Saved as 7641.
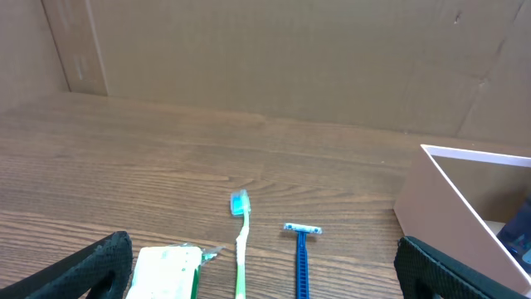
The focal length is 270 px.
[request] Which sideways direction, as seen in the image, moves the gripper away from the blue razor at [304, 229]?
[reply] Left
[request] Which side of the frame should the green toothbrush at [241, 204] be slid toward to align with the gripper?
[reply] Right
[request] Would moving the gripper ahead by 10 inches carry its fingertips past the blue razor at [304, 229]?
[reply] Yes
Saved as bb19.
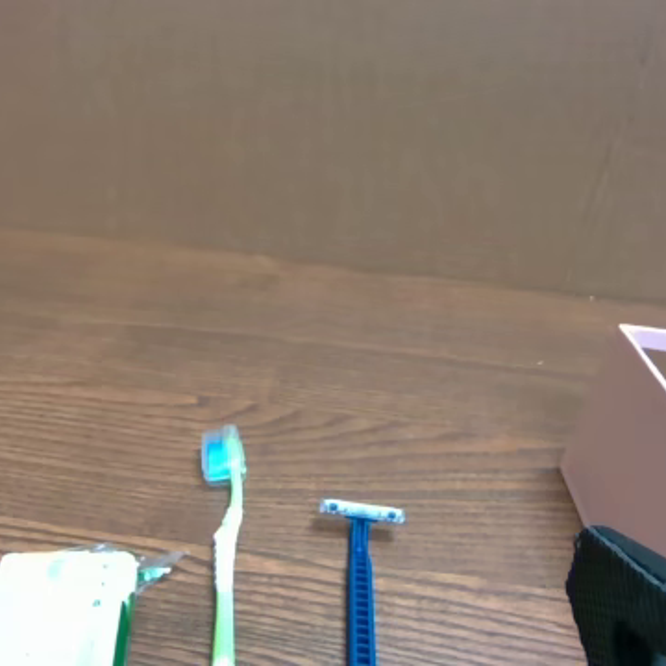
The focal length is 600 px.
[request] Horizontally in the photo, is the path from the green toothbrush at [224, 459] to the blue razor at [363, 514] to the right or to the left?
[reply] Right
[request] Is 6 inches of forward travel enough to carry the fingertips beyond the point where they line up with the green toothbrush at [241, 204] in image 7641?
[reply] No
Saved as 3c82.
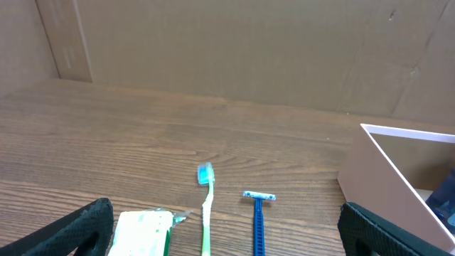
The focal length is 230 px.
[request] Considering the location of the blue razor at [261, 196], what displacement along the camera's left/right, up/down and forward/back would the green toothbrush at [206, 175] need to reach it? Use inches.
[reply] Right 3.0 inches, down 0.9 inches, back 1.1 inches
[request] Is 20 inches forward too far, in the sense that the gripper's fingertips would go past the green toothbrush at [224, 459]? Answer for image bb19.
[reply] Yes
